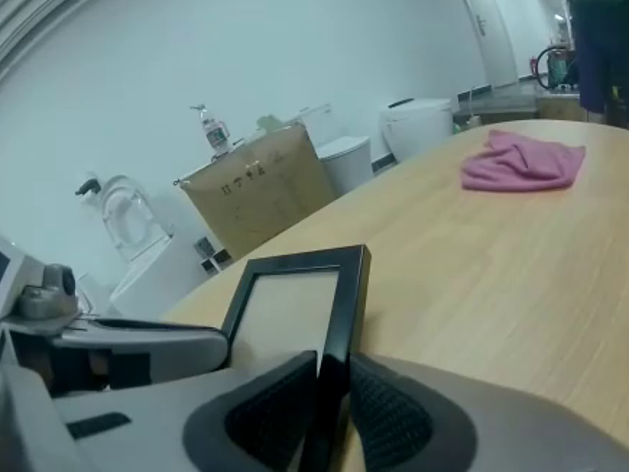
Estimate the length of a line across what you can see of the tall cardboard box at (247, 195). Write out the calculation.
True size ≈ 52.5 cm
Endpoints: (205, 221), (316, 154)
Size in pixels = √((316 - 205)² + (221 - 154)²) = 130 px
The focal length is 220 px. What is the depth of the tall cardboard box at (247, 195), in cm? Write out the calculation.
Depth = focal length · true size / size in pixels = 220 · 52.5 / 130 = 88.8 cm
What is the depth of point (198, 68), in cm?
105.0
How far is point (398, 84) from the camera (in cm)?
162.2
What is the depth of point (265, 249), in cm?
32.4
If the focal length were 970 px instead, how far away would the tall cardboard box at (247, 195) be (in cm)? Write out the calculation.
Depth = focal length · true size / size in pixels = 970 · 52.5 / 130 = 391.7 cm
